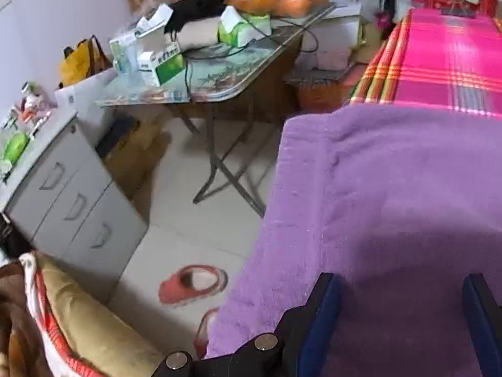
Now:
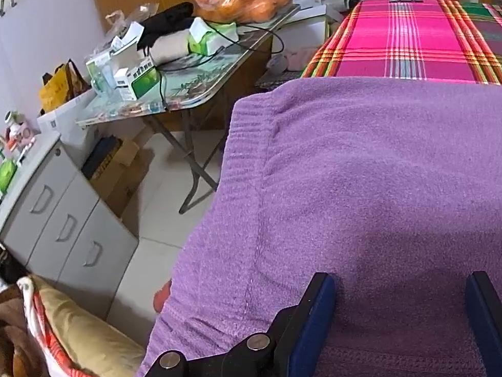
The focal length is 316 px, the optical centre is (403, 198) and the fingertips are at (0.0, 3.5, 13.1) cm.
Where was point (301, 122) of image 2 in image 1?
[363, 157]
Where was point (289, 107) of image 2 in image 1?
[349, 136]
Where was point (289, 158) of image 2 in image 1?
[349, 198]
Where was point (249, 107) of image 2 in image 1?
[302, 131]
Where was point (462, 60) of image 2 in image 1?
out of view
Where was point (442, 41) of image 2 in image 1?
out of view
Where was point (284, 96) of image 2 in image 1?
[344, 122]
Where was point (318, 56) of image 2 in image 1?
[371, 71]
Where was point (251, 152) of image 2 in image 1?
[307, 186]
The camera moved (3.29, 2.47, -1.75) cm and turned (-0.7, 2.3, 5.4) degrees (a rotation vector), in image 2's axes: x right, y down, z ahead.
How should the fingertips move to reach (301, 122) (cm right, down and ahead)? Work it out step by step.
Same point in image 1: (363, 157)
Lens distortion: too large to triangulate
Depth ~ 18.1 cm
Right of the camera ~ -6.2 cm
Down from the camera ~ -4.6 cm
From the fingertips = (right, down, depth) - fingertips = (-6.2, -4.6, 18.1) - (0.0, 3.5, 13.1) = (-6.2, -8.1, 5.0) cm
If I closed now, would that point be between the fingertips? no
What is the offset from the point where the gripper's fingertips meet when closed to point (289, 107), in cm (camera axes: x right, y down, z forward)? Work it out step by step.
Same point in image 1: (349, 136)
Lens distortion: too large to triangulate
Depth ~ 18.7 cm
Right of the camera ~ -7.3 cm
Down from the camera ~ -5.8 cm
From the fingertips = (right, down, depth) - fingertips = (-7.3, -5.8, 18.7) - (0.0, 3.5, 13.1) = (-7.3, -9.3, 5.6) cm
If I closed now, would that point be between the fingertips? no
